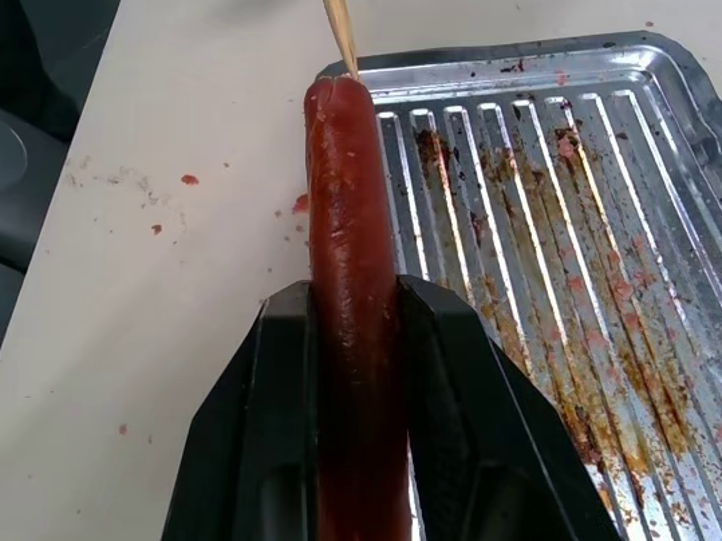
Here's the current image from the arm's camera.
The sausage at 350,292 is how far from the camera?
8.6 centimeters
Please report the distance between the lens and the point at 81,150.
19.4 centimeters
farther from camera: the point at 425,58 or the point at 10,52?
the point at 10,52
